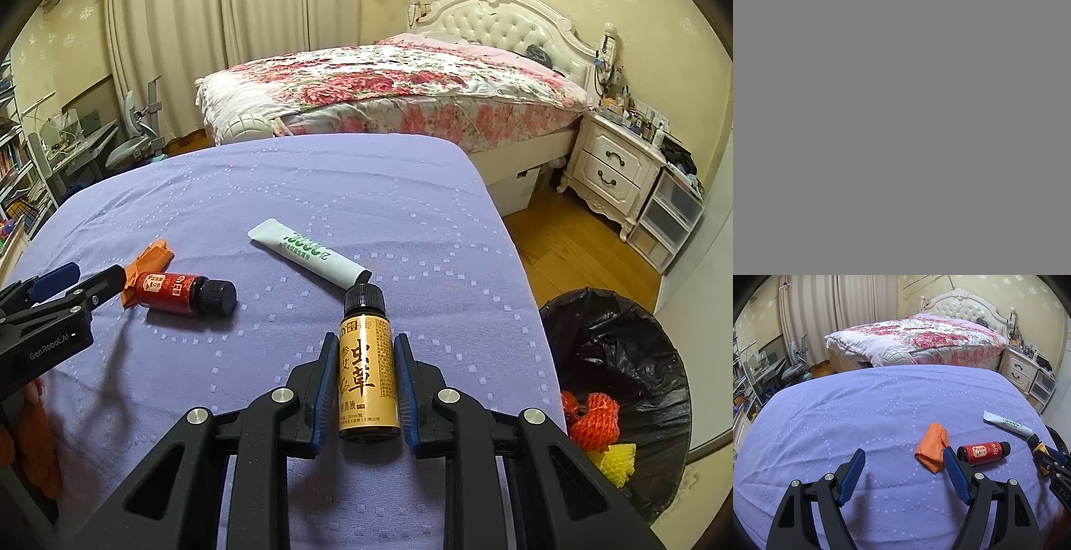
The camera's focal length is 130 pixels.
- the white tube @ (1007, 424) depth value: 148 mm.
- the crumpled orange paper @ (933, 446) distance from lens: 132 mm.
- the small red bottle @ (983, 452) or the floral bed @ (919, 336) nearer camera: The small red bottle.
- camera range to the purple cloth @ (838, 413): 192 mm.
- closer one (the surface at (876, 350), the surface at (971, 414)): The surface at (971, 414).
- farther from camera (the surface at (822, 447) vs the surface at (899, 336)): The surface at (899, 336).
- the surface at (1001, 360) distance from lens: 1204 mm.
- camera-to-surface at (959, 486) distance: 74 mm.
